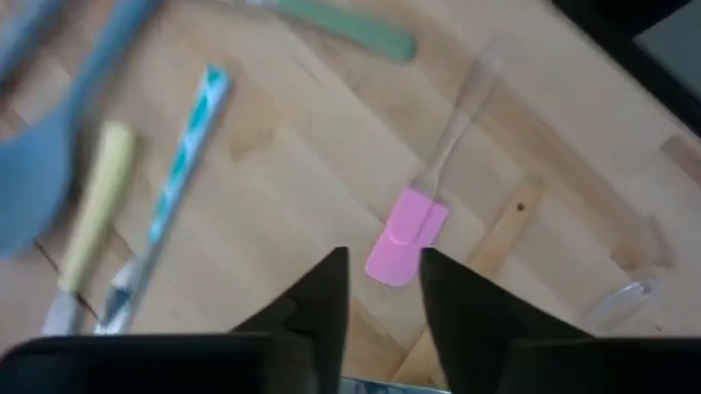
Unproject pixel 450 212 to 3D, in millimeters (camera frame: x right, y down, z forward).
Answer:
(62, 8, 227)

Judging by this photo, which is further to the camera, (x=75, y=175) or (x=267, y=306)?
(x=75, y=175)

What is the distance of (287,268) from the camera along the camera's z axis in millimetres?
226

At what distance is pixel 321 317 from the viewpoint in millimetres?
64

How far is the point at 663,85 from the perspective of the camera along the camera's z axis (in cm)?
23.3

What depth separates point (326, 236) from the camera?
228 millimetres

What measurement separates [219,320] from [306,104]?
151 mm

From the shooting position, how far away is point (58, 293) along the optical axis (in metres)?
0.227

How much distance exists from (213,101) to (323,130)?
7.4 cm

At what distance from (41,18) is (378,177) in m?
0.256

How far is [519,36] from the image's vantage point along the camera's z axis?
24.0cm

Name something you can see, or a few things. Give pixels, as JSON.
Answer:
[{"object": "clear handle", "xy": [451, 135]}]

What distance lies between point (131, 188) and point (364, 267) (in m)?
0.162

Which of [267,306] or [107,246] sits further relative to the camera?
[107,246]

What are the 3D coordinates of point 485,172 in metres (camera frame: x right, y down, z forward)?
(0.086, -0.018, 0.230)

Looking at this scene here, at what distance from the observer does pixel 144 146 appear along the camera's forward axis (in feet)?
0.779

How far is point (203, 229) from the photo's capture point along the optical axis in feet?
0.756

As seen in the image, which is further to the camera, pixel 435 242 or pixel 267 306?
pixel 435 242
